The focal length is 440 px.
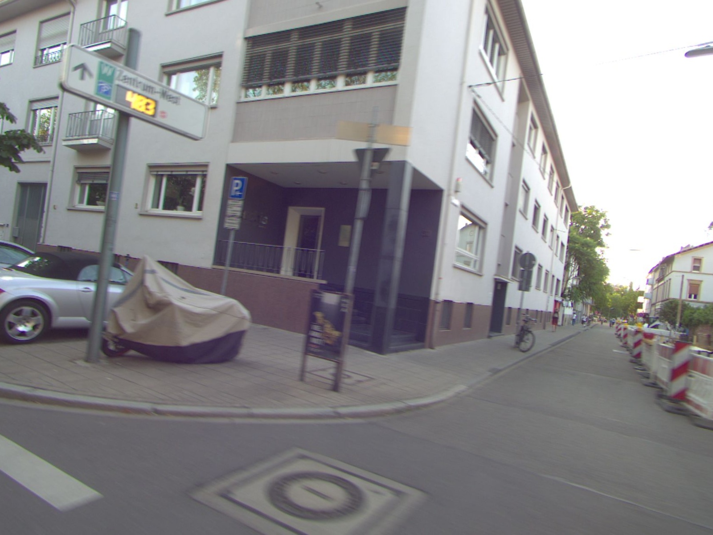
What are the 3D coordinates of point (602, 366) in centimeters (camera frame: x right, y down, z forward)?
(811, 312, 1443)

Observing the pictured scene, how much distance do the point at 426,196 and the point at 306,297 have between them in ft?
13.8

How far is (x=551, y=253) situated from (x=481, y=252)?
1821 cm

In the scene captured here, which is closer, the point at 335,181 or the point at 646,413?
the point at 646,413

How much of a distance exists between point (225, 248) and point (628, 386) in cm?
1085

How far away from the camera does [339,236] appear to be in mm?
13094

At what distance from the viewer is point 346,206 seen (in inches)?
512

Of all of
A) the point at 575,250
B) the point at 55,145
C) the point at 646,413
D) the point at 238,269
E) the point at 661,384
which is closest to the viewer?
the point at 646,413

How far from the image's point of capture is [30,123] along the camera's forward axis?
18.1 metres

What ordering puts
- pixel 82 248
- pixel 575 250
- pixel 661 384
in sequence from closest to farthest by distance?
pixel 661 384 < pixel 82 248 < pixel 575 250

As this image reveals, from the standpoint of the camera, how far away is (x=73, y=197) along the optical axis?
1587 cm

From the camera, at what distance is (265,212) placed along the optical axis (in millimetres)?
13591

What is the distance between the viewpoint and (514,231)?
19.6 meters

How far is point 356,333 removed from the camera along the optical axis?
10003mm

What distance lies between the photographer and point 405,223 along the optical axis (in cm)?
964

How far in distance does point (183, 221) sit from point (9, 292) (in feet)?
21.9

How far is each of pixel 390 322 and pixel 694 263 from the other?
2566 inches

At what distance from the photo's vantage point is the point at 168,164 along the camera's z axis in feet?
43.5

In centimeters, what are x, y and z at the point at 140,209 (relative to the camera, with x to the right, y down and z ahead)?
(-677, -174, 1377)

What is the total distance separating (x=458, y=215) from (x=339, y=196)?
354cm

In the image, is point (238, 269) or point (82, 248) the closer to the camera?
point (238, 269)

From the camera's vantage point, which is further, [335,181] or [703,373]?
[335,181]

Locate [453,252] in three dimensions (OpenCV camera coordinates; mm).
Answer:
(2809, -425, 12721)
